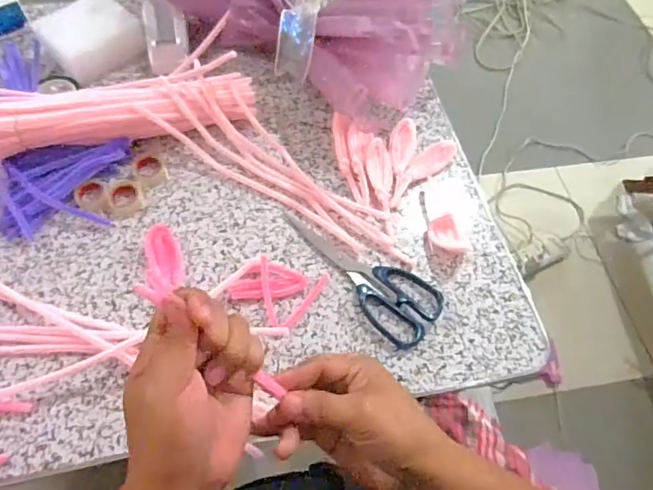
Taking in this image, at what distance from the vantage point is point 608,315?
49.17 inches

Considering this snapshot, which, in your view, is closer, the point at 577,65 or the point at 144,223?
the point at 144,223

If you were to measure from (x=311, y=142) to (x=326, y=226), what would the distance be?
0.374ft

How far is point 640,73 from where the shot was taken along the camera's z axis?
1.658m

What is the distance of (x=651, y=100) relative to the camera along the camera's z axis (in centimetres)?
167.7

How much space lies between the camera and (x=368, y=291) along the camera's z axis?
0.485 metres

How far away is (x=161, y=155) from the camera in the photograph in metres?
0.531

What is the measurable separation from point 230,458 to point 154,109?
0.362 metres

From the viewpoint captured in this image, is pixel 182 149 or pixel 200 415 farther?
pixel 182 149

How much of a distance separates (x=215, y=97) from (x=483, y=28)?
144.3 centimetres

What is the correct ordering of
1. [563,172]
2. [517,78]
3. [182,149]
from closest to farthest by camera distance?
[182,149] < [563,172] < [517,78]

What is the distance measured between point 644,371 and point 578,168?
56.1 centimetres

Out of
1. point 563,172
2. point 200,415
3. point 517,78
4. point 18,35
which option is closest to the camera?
point 200,415

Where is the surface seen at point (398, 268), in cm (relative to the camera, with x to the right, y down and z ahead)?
(7.2, 2.3, 50.0)

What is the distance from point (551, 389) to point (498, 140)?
70.9 centimetres

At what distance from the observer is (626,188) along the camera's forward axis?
141.6 centimetres

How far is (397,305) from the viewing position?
0.482m

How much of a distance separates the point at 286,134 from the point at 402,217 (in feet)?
0.560

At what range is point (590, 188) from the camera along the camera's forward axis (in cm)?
141.0

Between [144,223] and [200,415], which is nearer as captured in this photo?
[200,415]

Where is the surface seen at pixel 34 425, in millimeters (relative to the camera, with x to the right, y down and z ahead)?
(-245, 150, 405)

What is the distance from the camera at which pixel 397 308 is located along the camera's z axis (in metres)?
0.481

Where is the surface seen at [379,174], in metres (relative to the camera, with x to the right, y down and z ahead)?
(0.059, -0.081, 0.543)
